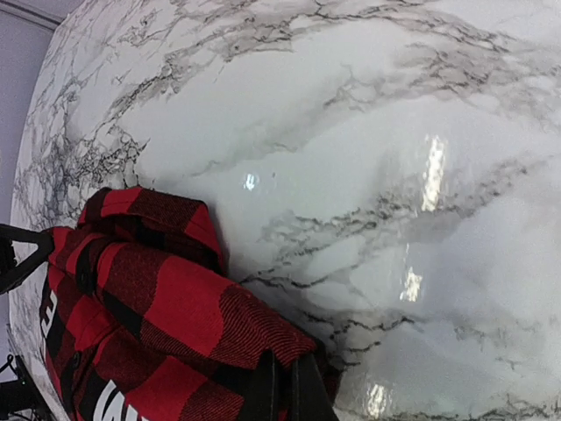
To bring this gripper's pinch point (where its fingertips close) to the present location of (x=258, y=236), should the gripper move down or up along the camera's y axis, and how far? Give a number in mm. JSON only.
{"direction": "up", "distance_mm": 38}

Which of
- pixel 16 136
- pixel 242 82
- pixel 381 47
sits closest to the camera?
pixel 381 47

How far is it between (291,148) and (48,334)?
0.763ft

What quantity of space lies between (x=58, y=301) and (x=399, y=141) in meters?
0.256

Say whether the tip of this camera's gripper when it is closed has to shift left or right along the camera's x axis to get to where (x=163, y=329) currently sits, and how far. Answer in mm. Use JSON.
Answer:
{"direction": "left", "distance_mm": 46}

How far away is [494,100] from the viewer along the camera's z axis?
0.096 meters

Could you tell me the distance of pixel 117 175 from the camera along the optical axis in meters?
0.219

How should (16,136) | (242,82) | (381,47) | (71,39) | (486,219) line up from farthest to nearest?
(16,136), (71,39), (242,82), (381,47), (486,219)

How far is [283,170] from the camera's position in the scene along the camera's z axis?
14.3 centimetres

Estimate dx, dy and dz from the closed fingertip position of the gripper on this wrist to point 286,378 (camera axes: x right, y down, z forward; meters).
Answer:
(0.003, -0.002, -0.014)

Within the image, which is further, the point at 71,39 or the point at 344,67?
the point at 71,39

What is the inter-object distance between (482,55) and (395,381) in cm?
14.5

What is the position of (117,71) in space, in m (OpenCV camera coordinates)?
(-0.151, -0.132, 0.245)

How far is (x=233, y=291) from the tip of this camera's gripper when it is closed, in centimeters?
3.0

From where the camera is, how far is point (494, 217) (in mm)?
95

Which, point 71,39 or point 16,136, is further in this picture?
point 16,136

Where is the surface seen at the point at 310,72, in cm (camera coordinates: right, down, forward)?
(1.8, -6.8, 14.0)

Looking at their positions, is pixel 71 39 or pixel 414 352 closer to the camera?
pixel 414 352

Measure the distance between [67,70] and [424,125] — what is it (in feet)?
1.513

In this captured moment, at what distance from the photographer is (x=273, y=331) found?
93 mm

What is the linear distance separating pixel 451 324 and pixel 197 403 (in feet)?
0.355

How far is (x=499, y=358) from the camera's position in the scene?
0.086m

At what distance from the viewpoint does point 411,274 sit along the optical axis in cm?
11.0

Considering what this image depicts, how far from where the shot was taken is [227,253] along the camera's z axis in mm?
156

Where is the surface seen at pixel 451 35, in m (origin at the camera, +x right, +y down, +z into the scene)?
(0.081, -0.078, 0.105)

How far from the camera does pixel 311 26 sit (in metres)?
0.142
